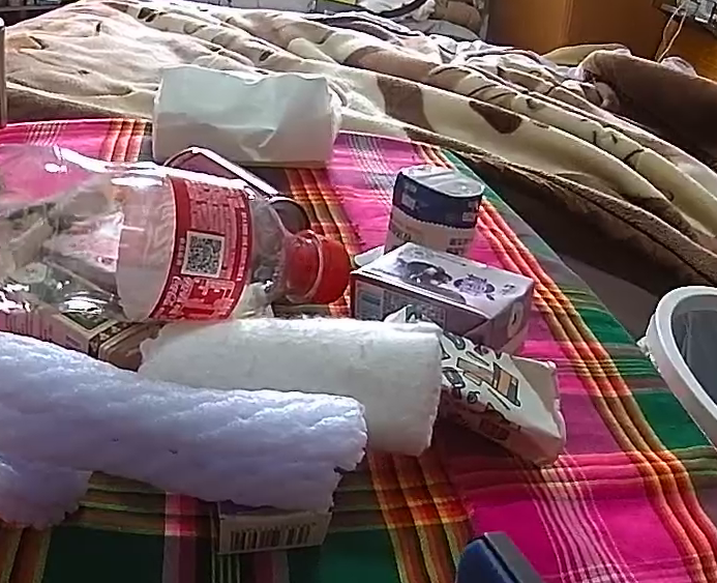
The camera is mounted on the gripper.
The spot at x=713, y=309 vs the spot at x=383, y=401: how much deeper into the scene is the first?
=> The difference in camera distance, the spot at x=713, y=309 minus the spot at x=383, y=401, is 24.7 cm.
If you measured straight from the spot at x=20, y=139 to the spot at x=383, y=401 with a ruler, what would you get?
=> The straight-line distance between the spot at x=20, y=139 and the spot at x=383, y=401 is 42.1 cm.
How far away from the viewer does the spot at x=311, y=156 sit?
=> In this image, the depth of the spot at x=311, y=156 is roughly 46.2 cm.
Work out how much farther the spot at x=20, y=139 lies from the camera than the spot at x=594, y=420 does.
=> The spot at x=20, y=139 is more remote from the camera than the spot at x=594, y=420 by 17.8 cm.
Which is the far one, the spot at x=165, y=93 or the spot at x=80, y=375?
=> Given the spot at x=165, y=93 and the spot at x=80, y=375, the farther one from the lens is the spot at x=165, y=93.
